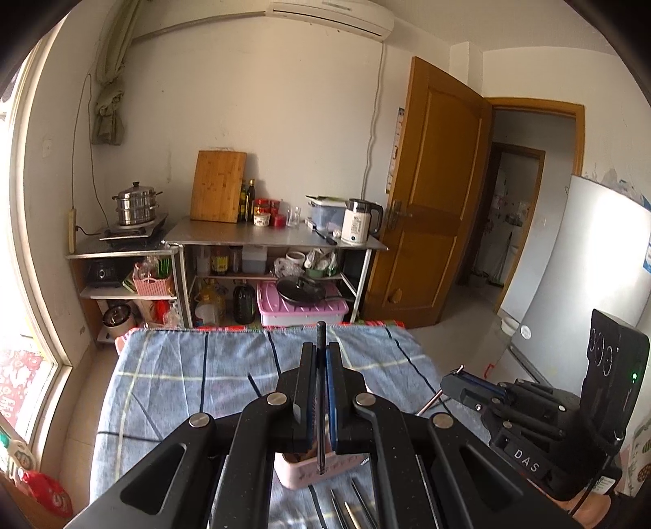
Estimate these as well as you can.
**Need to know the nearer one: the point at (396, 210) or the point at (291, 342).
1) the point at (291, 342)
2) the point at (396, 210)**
1)

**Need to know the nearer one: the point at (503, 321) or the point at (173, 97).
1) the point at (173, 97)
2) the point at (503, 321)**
1)

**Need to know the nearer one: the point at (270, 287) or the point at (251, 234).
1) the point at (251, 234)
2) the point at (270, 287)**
1)

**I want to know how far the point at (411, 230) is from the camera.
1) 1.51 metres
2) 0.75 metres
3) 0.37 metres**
1)

